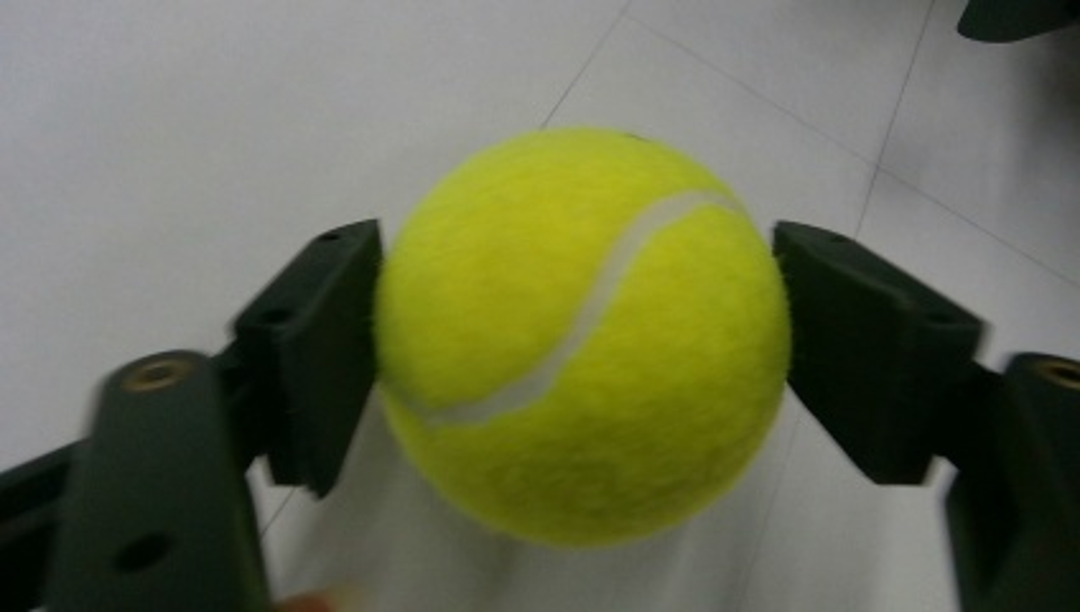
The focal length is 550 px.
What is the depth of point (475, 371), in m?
0.075
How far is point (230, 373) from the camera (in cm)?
7.4
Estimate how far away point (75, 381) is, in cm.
10.4
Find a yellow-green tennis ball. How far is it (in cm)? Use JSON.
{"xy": [582, 332], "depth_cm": 7.2}
